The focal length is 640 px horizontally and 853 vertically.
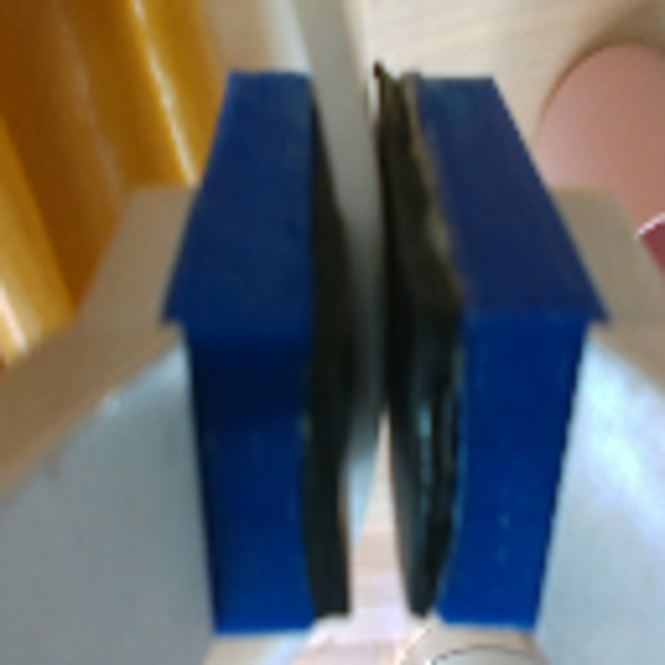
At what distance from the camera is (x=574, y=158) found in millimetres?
276

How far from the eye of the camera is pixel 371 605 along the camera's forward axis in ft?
1.663

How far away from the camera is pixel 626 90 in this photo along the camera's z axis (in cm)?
27.4

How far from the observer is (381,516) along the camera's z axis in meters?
0.453

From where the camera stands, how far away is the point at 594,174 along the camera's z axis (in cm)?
26.1

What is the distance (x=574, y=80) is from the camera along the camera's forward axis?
296 mm
